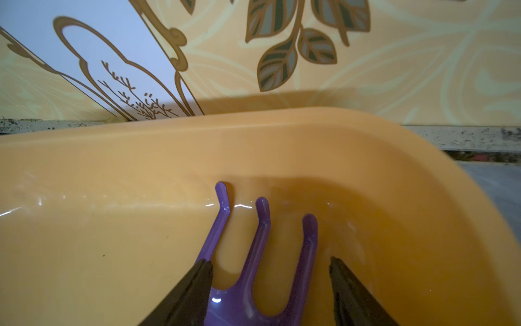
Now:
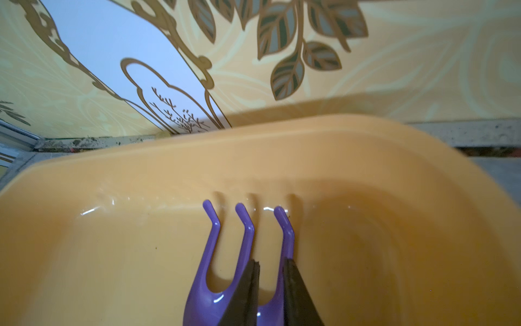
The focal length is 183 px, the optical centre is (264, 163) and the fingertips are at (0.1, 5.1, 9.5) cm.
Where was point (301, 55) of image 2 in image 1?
[296, 42]
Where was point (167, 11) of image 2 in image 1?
out of view
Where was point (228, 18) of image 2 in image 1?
out of view
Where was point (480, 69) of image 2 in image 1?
[461, 78]
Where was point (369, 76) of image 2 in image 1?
[362, 74]
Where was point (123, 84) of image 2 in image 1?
[58, 53]
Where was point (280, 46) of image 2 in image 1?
[274, 28]
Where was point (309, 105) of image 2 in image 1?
[296, 99]
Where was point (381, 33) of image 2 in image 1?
[383, 30]
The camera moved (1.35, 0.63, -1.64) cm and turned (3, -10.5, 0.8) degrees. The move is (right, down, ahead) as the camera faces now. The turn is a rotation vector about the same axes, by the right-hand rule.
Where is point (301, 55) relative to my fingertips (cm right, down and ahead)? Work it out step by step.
In image 1: (296, 42)
Lens distortion: small
Without the rotation = (296, 42) rotated by (-3, 10.5, -0.8) degrees = (329, 49)
Disparity in x = 329 - 301 = 28 px
Pixels from centre = 329 - 264 = 65 px
Depth = (focal length × move right - pixels from centre × move ahead) / disparity = (183 × 1.35 - 65 × (-1.64)) / 28 = (247.05 - (-106.6)) / 28 = 353.65 / 28 = 12.6 cm
Right of the camera ≈ 2.5 cm
Down from the camera ≈ -7.0 cm
From the fingertips = (right, down, depth) - fingertips = (2.5, -7.0, 12.6) - (0.1, 5.1, 9.5) = (2.4, -12.1, 3.1) cm
If I closed now, would that point be between the fingertips? no
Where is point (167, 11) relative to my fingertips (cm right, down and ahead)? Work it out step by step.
In image 1: out of view, so can't triangulate
Estimated depth ≈ 12.2 cm
Right of the camera ≈ -6.5 cm
Down from the camera ≈ -9.4 cm
From the fingertips = (right, down, depth) - fingertips = (-6.5, -9.4, 12.2) - (0.1, 5.1, 9.5) = (-6.6, -14.5, 2.7) cm
If I closed now, would that point be between the fingertips? no
